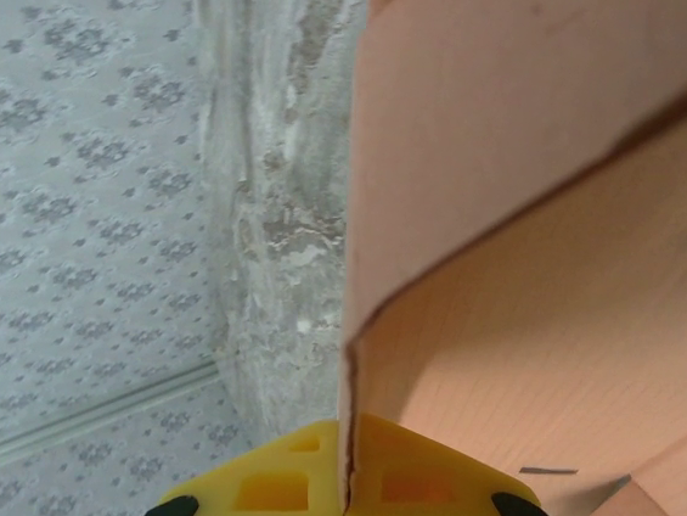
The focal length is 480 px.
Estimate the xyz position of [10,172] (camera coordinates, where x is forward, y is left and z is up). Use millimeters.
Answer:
(453, 323, 83)

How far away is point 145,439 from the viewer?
77.9 cm

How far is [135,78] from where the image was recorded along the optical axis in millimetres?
451

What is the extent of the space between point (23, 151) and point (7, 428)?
0.51 m

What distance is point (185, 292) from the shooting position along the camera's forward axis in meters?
0.71

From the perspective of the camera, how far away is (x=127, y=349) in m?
0.74

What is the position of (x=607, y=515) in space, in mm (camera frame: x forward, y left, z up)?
(173, -97, -95)

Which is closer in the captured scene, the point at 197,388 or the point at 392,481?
the point at 392,481

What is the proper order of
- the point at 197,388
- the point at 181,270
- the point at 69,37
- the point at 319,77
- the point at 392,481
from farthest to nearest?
the point at 197,388, the point at 181,270, the point at 69,37, the point at 319,77, the point at 392,481

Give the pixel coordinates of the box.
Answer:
[531,216]

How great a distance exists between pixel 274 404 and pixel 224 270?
0.566 feet

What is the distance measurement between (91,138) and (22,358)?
1.176ft

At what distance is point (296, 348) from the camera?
17.13 inches

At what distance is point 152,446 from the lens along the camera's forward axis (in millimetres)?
775

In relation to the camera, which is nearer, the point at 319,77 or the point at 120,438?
the point at 319,77

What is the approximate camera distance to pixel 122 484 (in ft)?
2.39

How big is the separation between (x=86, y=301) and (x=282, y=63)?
1.563 ft

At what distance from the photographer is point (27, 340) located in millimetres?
616
